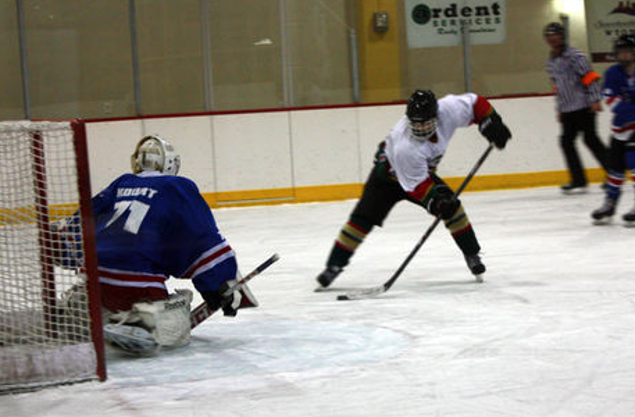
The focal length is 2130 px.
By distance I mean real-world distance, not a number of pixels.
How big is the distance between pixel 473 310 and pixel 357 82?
33.6 ft

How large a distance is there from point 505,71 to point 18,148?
12646 millimetres

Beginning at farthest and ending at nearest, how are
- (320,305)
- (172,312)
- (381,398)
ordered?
(320,305) > (172,312) > (381,398)

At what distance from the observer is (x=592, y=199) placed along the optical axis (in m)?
15.9

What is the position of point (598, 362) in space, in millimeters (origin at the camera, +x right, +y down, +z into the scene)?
(840, 459, 6362)

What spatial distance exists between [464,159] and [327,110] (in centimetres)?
127

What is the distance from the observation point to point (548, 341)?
7.02 meters

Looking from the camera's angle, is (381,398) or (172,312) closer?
(381,398)

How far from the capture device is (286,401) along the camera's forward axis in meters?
5.82

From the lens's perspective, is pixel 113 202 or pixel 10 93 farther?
pixel 10 93

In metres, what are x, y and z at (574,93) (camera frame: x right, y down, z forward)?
(1.92, -0.86, 15.94)

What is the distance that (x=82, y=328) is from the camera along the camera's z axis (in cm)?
655

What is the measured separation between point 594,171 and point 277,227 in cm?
472

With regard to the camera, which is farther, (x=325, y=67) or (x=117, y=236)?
(x=325, y=67)

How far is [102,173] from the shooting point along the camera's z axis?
689 inches

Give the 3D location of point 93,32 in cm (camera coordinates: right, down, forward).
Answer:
(-191, -150, 1820)

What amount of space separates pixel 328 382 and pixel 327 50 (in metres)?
12.5

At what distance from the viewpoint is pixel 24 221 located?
6703 mm

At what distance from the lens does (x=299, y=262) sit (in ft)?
37.9

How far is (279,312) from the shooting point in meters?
8.71

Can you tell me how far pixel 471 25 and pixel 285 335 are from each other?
37.4 feet

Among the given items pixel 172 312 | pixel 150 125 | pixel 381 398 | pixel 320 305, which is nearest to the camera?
pixel 381 398

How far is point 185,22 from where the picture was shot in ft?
60.1
